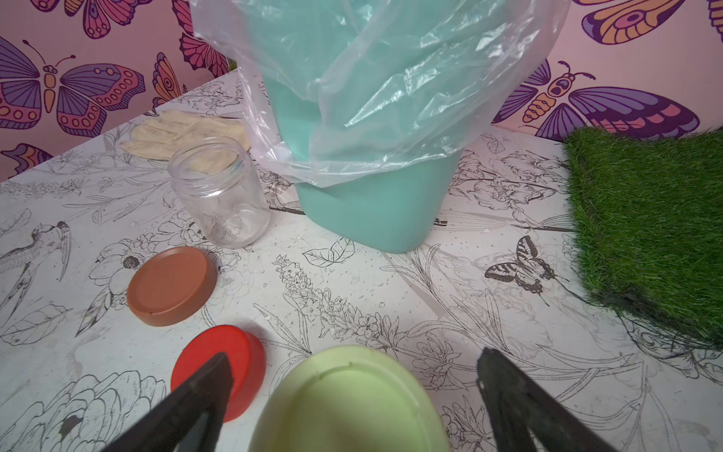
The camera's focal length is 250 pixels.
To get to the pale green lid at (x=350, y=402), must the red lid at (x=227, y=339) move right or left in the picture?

Right.

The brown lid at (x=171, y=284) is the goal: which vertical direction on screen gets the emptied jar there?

Down.

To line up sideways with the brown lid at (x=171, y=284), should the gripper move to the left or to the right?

Left.

